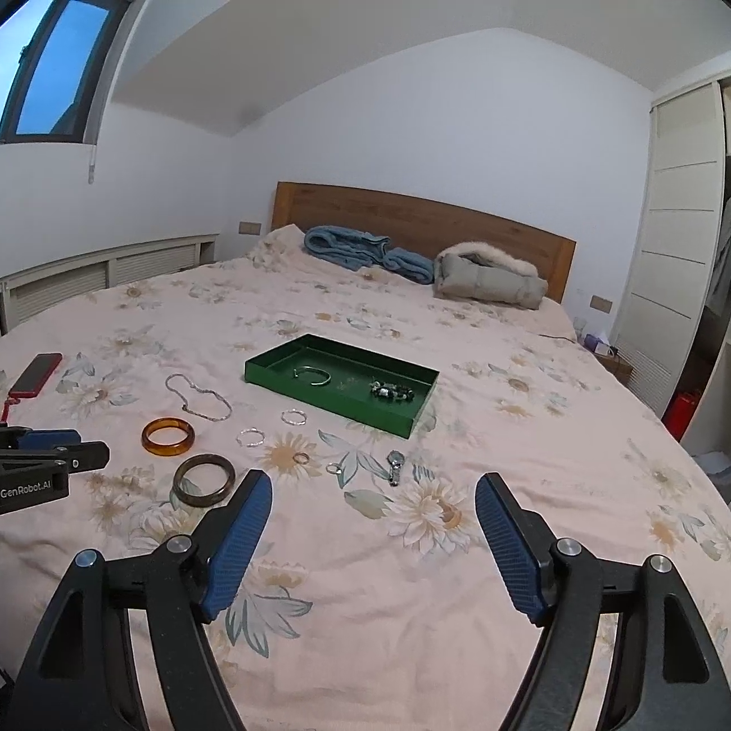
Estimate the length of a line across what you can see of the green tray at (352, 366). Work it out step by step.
Real size ≈ 30.9 cm
Opposite edges: (265, 352), (424, 405)
Size in pixels = √((424 - 265)² + (405 - 352)²) = 168 px
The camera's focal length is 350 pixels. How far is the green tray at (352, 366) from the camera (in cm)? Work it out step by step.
Distance = focal length · real size / size in pixels = 350 · 30.9 / 168 = 64.4 cm
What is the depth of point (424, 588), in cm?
28.2
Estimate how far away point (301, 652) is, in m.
0.21
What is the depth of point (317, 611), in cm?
24.5
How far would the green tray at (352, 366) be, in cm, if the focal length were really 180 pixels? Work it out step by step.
Distance = focal length · real size / size in pixels = 180 · 30.9 / 168 = 33.1 cm
